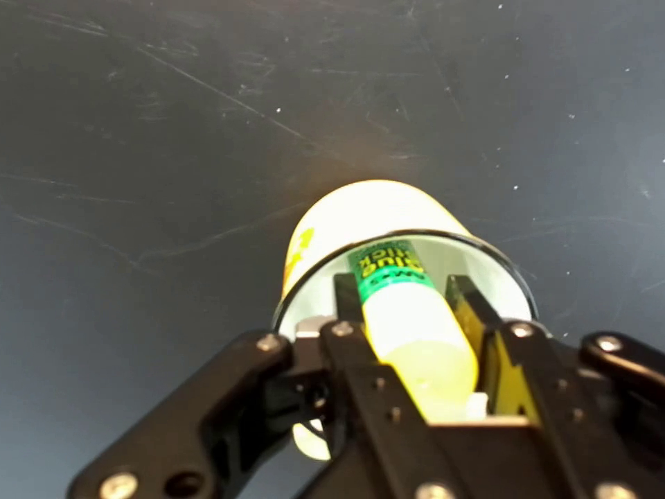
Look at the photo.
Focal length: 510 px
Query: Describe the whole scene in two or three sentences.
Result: A black robotic gripper is holding a glue stick with a green and white label at the mouth of a light-coloured cup with a dark rim. The cup is on a dark surface marked with scratches and pale specks.
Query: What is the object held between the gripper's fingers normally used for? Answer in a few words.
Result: Sticking paper together
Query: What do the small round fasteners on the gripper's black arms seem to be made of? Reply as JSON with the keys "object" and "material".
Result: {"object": "fasteners", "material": "metal"}
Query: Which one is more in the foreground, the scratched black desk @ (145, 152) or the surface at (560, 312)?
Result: The scratched black desk @ (145, 152).
